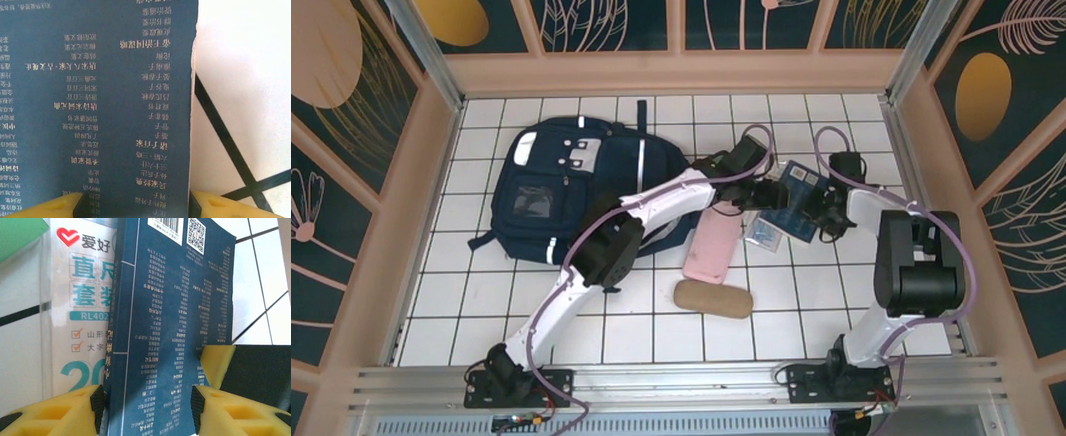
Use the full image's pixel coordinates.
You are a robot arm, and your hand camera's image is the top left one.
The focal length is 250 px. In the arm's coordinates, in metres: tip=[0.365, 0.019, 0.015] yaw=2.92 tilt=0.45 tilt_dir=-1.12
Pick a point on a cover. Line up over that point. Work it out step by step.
Cover: pixel (75, 87)
Going straight down, the gripper lands at: (136, 205)
Offset right in the image: about -0.017 m
Offset up in the image: about 0.045 m
Image right, in the arm's axes = (cos(yaw), sin(yaw)) = (cos(2.92), sin(2.92)) = (-0.976, 0.220)
Image up, in the arm's axes = (-sin(yaw), cos(yaw)) = (-0.220, -0.976)
Move = offset right * image right + offset up * image up = -0.017 * (-0.976, 0.220) + 0.045 * (-0.220, -0.976) = (0.007, -0.048) m
New position = tip + move = (0.365, 0.019) + (0.007, -0.048) = (0.372, -0.029) m
Length of the move = sqrt(0.007^2 + (-0.048)^2) = 0.049 m
Lined up already (within 0.02 m)? 0.049 >= 0.02, so no
